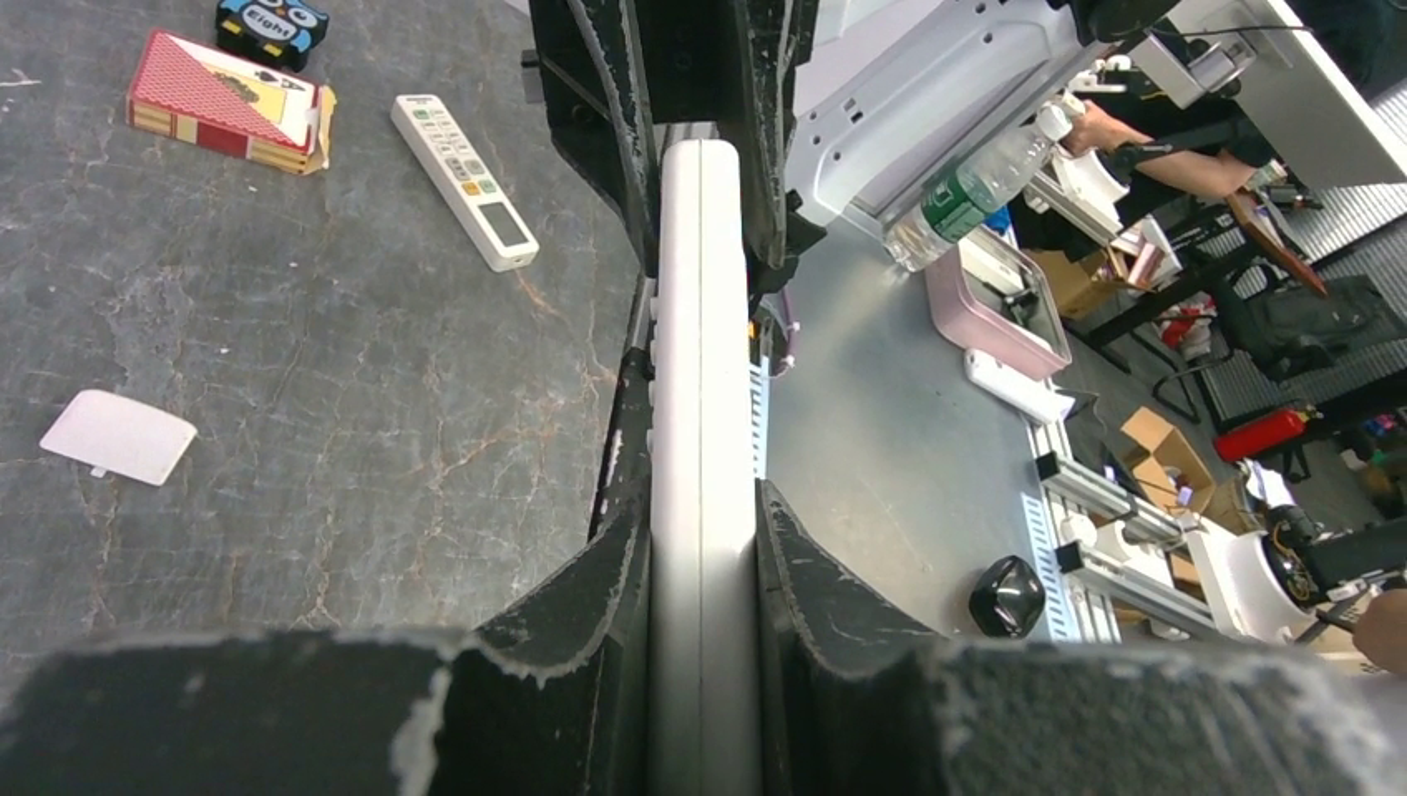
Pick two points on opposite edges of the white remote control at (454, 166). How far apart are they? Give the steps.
True span ~ 15.3 cm
Opposite edges: (406, 94), (522, 266)
Apparent span = sqrt((522 - 406)**2 + (266 - 94)**2) = 207 px
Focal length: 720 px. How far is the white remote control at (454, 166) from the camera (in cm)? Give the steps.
Depth = focal length * true span / apparent span = 720 * 15.3 / 207 = 53.2 cm
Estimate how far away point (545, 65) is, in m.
0.199
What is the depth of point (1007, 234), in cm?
110.8
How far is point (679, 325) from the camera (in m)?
0.126
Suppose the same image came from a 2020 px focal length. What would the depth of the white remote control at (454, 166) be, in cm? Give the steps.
Depth = focal length * true span / apparent span = 2020 * 15.3 / 207 = 149.3 cm
